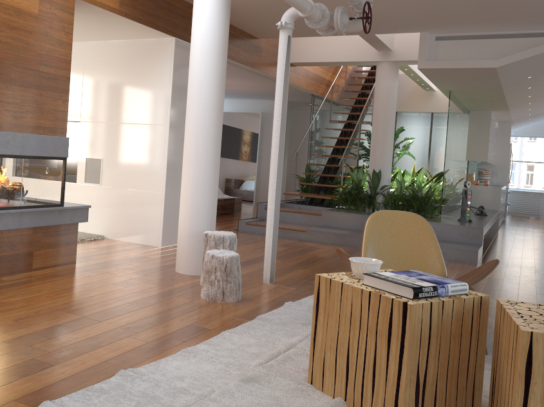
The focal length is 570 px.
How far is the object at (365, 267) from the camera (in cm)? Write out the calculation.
Endpoints: (349, 260), (383, 262)
Physical size: about 15.3 cm
Size in the image = sqrt((383 - 349)^2 + (262 - 260)^2) = 34 px
Distance = focal length * physical size / size in the image = 570 * 15.3 / 34 = 256.5 cm
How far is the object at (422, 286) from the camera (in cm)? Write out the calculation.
Endpoints: (364, 284), (467, 284)
Physical size: about 43.7 cm
Size in the image = 467 - 364 = 103 px
Distance = focal length * physical size / size in the image = 570 * 43.7 / 103 = 241.8 cm
